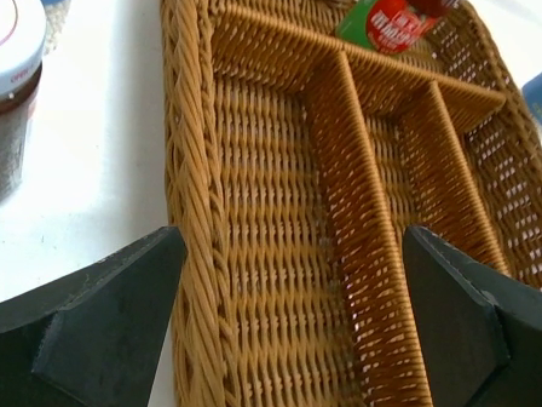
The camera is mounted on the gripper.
Where along the depth axis is the surface at column 157, row 46, counting from the camera?
30.6 cm
What distance separates the surface at column 119, row 391 from the surface at column 513, row 252?
34.4 cm
If I'm looking through this camera, how far away is the surface at column 200, row 104?
22.2 cm
How far is the surface at column 207, row 399 to the surface at column 157, row 46?
22.3 cm
So how far away from us is the surface at column 513, row 252 in this picture?
36.5 cm
The surface at column 358, row 44 — depth?
34.2 cm
More than 8 cm between the camera and the surface at column 207, row 399?
yep
quick q: the surface at column 119, row 391 under 20 cm from the cam?
yep
